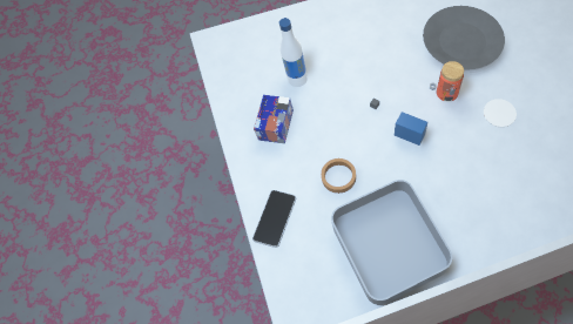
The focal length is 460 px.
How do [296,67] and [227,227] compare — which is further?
[227,227]

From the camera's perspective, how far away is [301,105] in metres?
1.39

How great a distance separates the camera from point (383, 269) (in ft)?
3.67

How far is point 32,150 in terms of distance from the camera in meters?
2.27

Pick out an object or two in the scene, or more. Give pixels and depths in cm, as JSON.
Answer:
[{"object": "plate", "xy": [464, 36], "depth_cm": 140.7}, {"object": "bin", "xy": [391, 241], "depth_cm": 114.8}, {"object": "jar", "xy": [450, 81], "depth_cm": 123.3}]

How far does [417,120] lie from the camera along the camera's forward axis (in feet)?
4.03

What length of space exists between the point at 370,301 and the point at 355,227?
7.75 inches

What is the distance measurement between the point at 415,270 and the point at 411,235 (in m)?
0.09

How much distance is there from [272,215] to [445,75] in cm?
60.1

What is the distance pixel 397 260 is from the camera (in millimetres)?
1123

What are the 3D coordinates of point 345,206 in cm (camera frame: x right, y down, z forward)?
(15.0, 11.1, 115.8)

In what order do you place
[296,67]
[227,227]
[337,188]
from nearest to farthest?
[337,188] < [296,67] < [227,227]

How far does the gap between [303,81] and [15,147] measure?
1525 millimetres

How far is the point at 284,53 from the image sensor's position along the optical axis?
4.260 ft

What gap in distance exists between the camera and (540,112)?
1.25 meters

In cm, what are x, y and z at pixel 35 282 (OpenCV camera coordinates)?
(-96.5, 47.7, 197.1)

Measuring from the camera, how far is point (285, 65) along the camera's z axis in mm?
1344
